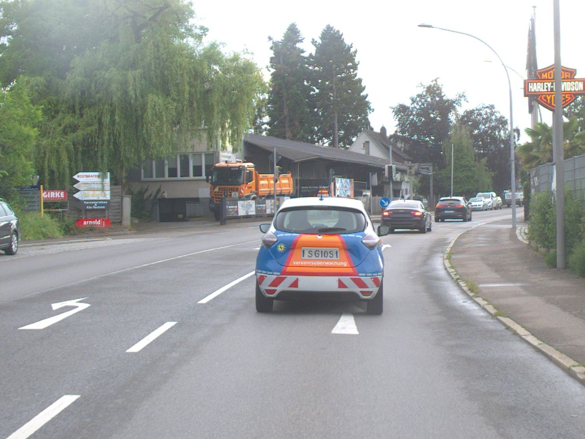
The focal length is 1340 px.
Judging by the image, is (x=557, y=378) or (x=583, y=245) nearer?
(x=557, y=378)

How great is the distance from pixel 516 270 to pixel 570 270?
4.48 ft

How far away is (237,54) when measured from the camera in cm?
7157

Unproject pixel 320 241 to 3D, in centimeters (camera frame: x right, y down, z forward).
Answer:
(35, 27, 1684)

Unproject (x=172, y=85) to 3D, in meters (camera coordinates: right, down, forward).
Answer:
(-6.23, -6.94, 69.61)

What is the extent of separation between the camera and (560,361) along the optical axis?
40.9 feet

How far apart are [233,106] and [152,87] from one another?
5.87 meters

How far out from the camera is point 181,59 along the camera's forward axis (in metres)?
68.8

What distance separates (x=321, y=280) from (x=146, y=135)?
5272cm

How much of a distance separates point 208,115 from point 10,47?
517 inches

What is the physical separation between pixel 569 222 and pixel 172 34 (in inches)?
1819

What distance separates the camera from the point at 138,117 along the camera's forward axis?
68641 mm

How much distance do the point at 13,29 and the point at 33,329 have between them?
196ft

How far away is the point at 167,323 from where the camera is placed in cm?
1590

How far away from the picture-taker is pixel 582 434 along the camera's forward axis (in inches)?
348

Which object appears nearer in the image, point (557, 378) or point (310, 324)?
point (557, 378)

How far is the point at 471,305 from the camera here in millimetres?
19039

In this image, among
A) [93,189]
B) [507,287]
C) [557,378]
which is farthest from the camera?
[93,189]

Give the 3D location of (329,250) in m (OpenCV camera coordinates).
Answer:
(0.47, 0.39, 16.81)

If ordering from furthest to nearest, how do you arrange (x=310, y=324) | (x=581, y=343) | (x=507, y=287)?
(x=507, y=287), (x=310, y=324), (x=581, y=343)

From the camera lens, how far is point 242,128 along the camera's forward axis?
75885mm

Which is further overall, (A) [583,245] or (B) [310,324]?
(A) [583,245]

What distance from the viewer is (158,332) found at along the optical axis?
1477 cm
